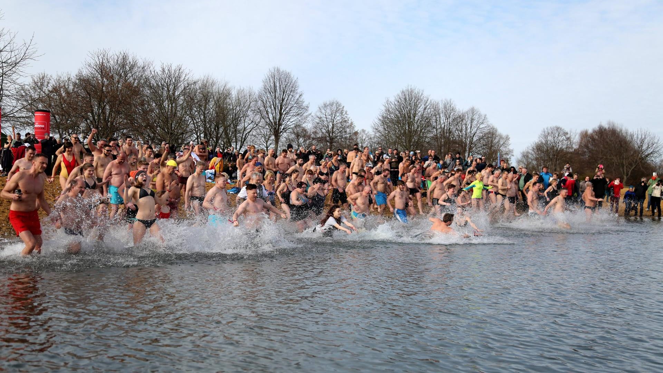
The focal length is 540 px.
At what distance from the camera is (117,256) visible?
8.86 meters

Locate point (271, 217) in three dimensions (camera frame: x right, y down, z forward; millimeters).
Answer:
(-1267, 646, 11516)

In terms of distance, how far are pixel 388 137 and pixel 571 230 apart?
3603 cm

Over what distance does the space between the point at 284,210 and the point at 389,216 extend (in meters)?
6.31

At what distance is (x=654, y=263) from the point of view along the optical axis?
9602 mm

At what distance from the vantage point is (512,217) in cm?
1806

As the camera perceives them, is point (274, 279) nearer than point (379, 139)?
Yes

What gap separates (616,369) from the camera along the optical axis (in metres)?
4.36

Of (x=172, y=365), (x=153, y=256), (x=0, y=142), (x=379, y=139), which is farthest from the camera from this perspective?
(x=379, y=139)

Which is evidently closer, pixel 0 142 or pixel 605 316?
pixel 605 316

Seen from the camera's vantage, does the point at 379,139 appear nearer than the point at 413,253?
No

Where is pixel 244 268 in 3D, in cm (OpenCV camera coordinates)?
(-131, 125, 826)

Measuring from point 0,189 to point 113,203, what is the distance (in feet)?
14.5

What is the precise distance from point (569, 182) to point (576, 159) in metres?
50.7

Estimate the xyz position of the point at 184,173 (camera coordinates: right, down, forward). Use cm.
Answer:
(-346, -31, 1287)

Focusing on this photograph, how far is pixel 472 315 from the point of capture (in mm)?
5770

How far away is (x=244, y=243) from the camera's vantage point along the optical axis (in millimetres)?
10547

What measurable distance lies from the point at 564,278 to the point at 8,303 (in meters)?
7.16

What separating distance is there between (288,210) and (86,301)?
6.57 metres

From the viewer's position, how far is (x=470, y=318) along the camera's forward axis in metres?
5.65

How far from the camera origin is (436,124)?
2258 inches

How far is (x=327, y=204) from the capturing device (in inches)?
741

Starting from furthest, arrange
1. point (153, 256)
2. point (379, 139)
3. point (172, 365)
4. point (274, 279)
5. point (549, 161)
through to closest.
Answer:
1. point (549, 161)
2. point (379, 139)
3. point (153, 256)
4. point (274, 279)
5. point (172, 365)
